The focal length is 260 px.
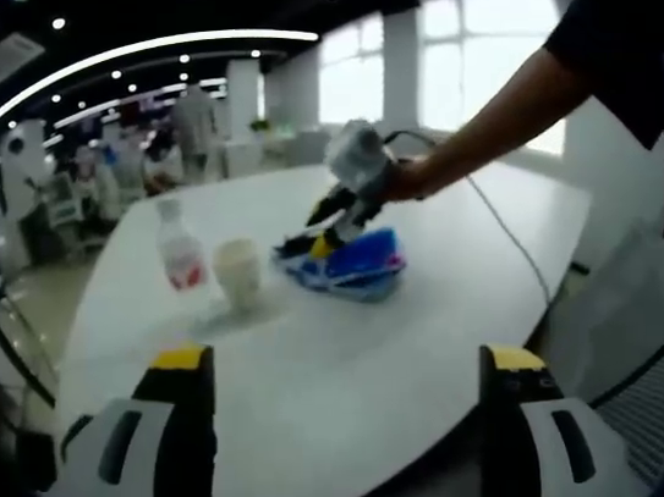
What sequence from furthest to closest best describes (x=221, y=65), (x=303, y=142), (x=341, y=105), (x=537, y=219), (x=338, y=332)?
(x=221, y=65), (x=341, y=105), (x=303, y=142), (x=537, y=219), (x=338, y=332)

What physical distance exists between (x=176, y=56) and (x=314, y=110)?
3.092m

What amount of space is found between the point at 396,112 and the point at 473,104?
1.107 m

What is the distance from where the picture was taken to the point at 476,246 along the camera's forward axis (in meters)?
0.501

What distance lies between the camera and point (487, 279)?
39.4cm

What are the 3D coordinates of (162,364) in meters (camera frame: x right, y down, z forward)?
(-0.073, 0.050, 0.085)

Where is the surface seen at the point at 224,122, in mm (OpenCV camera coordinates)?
(-2380, -2719, 4867)

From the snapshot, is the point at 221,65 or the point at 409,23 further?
the point at 221,65

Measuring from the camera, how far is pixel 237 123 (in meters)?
4.834

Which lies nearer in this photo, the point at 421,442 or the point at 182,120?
the point at 421,442

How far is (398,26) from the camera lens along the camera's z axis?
7.670 feet

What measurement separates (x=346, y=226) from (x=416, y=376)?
20.4 cm

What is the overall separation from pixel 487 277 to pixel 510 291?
0.168 feet

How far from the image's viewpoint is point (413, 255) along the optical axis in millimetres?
475

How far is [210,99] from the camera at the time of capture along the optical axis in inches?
88.68

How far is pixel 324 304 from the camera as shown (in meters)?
0.362

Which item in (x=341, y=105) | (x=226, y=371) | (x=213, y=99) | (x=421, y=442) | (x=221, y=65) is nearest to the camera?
(x=421, y=442)

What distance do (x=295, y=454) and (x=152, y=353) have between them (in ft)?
0.737

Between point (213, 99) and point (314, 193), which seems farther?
point (213, 99)

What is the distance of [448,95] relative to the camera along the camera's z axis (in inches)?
89.10

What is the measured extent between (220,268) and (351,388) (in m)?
0.208

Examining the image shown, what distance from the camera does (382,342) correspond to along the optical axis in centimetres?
29.7

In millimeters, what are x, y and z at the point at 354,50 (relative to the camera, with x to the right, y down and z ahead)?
(304, -3059, 3170)
